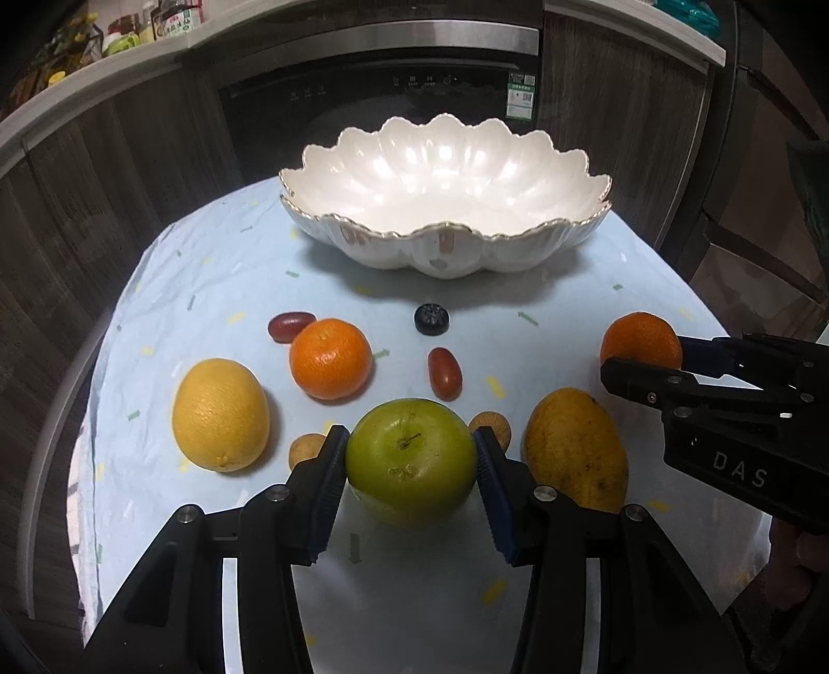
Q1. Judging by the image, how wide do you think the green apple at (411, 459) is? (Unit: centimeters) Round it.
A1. 4cm

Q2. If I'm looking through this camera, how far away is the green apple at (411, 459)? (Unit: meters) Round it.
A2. 0.09m

